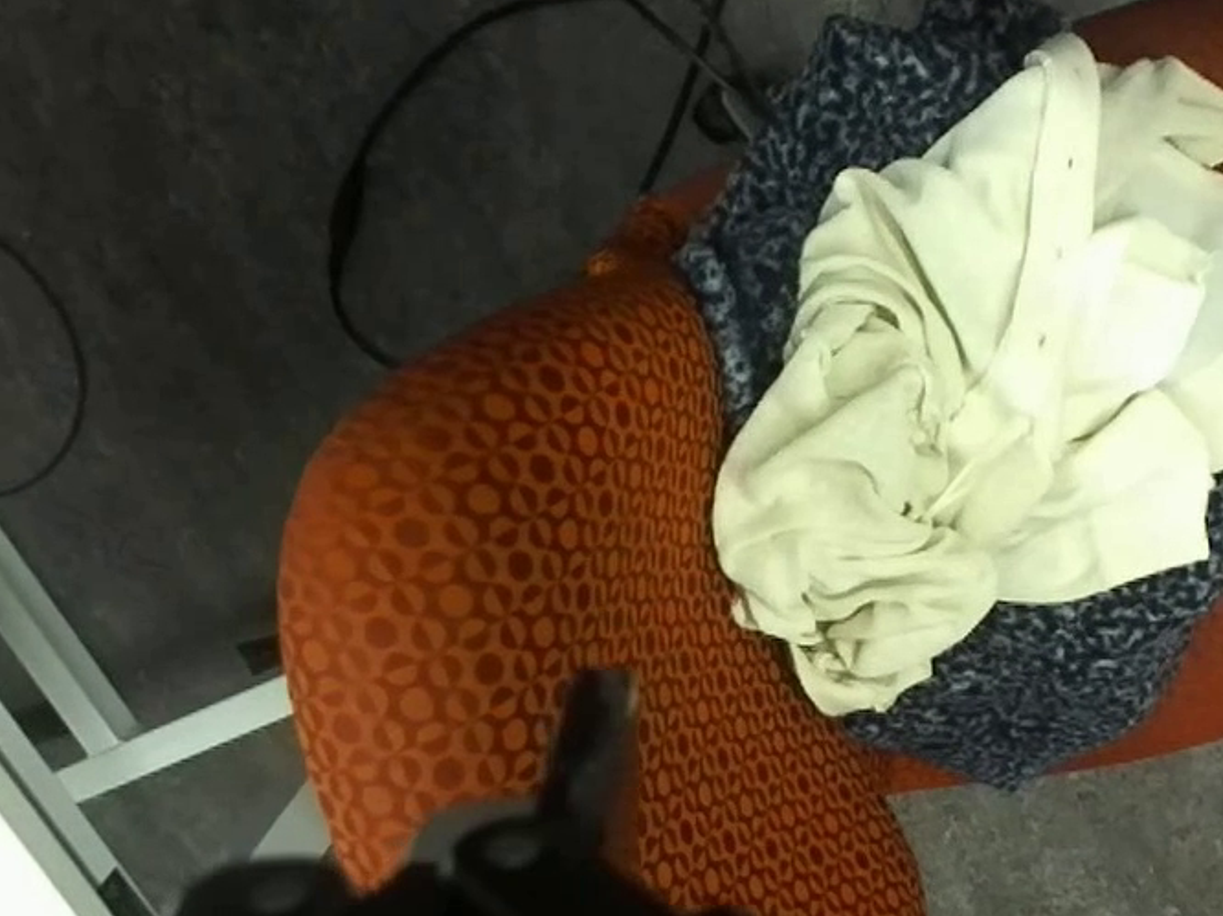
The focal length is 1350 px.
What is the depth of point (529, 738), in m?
0.536
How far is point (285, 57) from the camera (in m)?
1.378
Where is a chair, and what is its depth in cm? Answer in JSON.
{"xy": [472, 555], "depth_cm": 51.3}
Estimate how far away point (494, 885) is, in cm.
11.1
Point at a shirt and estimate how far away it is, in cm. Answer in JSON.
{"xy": [1003, 391], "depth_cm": 69.4}
